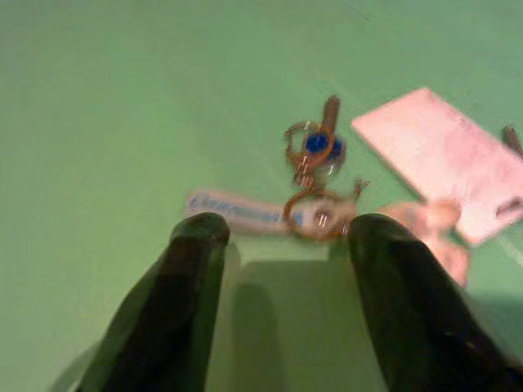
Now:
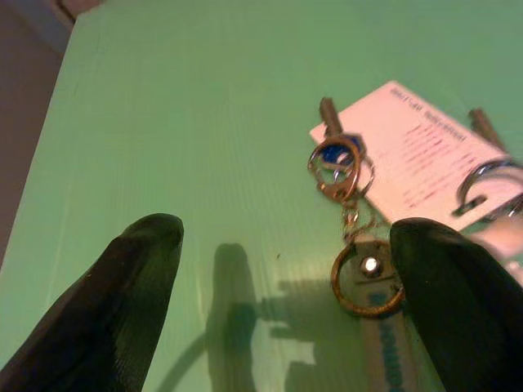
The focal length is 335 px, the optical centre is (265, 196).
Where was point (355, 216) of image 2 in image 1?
moved
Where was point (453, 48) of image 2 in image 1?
[228, 68]
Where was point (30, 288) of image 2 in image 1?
out of view
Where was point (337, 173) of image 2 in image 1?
moved
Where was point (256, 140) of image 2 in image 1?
[50, 160]
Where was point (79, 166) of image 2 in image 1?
out of view
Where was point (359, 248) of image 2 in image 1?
moved
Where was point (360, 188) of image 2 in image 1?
moved
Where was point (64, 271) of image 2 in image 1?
out of view
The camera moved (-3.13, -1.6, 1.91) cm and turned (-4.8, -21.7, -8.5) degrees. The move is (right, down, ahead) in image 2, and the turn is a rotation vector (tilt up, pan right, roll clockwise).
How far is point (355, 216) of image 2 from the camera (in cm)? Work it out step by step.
Match in image 1: it moved, so can't triangulate
Depth: about 13.5 cm
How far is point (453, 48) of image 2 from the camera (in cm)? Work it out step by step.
Match in image 1: (228, 68)
Lens distortion: small
With the camera's turn undone = (228, 68) rotated by (4.8, 21.7, 8.5) degrees = (382, 34)
Shift in x = 382 - 453 = -71 px
Pixels from centre = 382 - 265 = 117 px
Depth = (focal length * move right - pixels from centre * move ahead) / shift = (335 * (-3.13) - 117 * 1.91) / (-71) = (-1048.55 - 223.47) / (-71) = -1272.02 / (-71) = 17.9 cm
